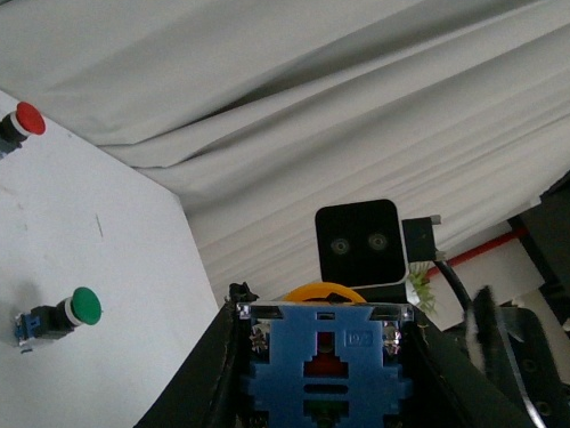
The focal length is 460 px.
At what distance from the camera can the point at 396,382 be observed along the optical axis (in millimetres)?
80

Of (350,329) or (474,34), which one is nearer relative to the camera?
(350,329)

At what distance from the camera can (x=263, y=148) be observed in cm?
91.2

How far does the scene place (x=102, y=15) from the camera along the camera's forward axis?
1.639ft

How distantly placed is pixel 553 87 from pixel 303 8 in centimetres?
84.8

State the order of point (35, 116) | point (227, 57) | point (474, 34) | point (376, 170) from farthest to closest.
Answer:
point (376, 170)
point (474, 34)
point (227, 57)
point (35, 116)

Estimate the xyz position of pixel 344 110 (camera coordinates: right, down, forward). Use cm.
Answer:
(11.5, -20.0, 87.8)

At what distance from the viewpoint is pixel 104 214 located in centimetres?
69.0

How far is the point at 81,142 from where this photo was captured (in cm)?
72.4

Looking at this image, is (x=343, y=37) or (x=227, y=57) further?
(x=343, y=37)

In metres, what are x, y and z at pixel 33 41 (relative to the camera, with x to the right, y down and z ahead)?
(-0.285, -0.195, 0.502)

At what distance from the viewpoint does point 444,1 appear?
2.295 feet

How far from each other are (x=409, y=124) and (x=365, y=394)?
102.2cm

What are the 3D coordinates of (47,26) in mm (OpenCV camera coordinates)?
(-262, -206, 489)

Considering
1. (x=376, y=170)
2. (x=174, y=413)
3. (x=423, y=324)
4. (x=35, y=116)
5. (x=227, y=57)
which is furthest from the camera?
(x=376, y=170)

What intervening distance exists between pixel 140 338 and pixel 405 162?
84.6 centimetres

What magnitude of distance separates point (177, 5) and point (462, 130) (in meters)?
0.87

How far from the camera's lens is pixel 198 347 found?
8.1 centimetres

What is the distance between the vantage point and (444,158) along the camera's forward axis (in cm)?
129.9

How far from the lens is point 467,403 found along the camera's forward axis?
0.07 m

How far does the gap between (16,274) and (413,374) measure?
1.577 feet

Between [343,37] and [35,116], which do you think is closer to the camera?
[35,116]

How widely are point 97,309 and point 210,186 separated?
0.60 meters
